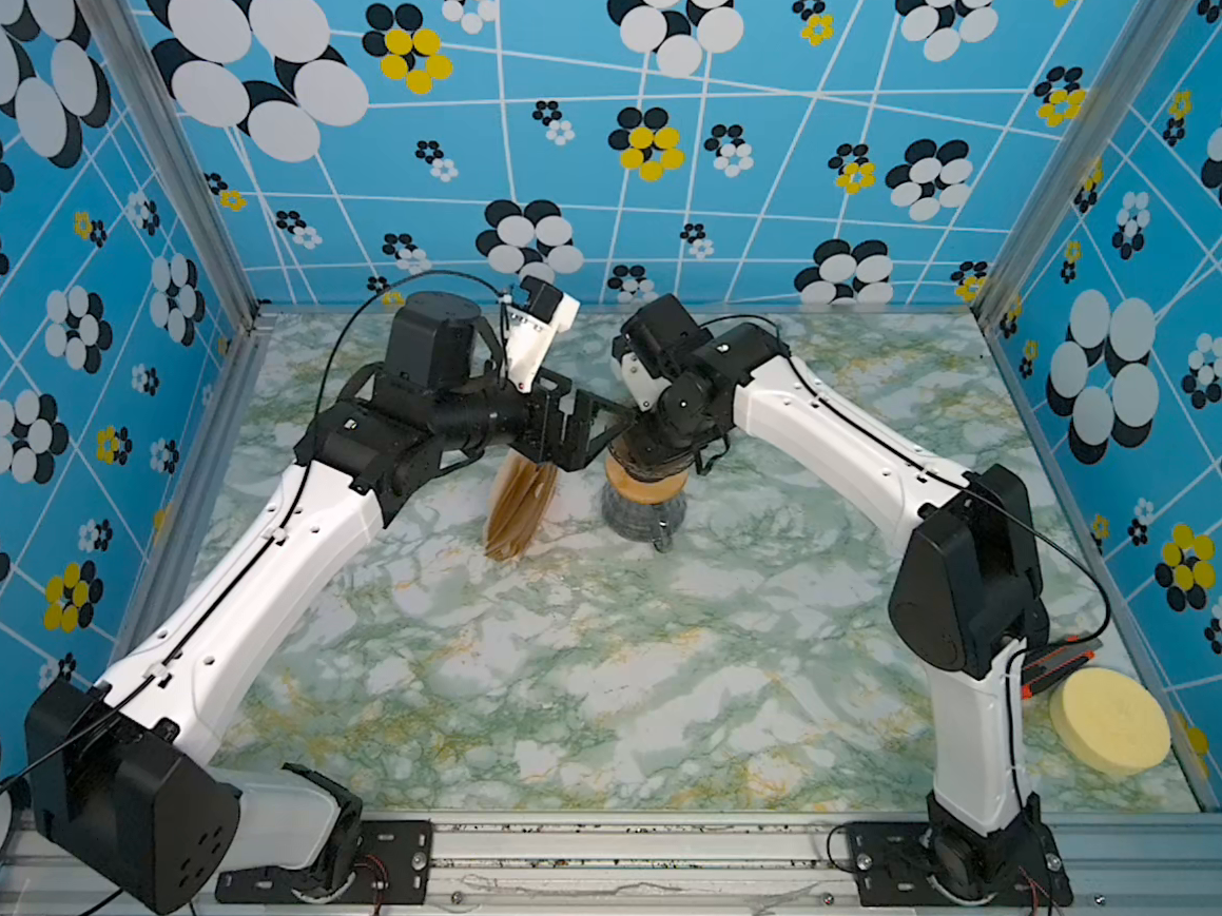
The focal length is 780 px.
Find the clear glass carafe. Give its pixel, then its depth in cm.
(658, 523), 90.1 cm
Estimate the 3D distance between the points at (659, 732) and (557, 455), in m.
0.38
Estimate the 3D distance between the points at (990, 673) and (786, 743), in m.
0.33
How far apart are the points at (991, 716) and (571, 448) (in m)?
0.37
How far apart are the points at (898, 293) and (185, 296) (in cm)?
108.9
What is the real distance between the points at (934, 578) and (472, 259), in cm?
85.2
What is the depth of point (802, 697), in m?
0.85
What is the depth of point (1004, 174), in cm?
107.9
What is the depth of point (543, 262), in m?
1.21
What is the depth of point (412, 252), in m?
1.19
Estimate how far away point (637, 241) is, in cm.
118.6
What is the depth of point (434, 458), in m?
0.57
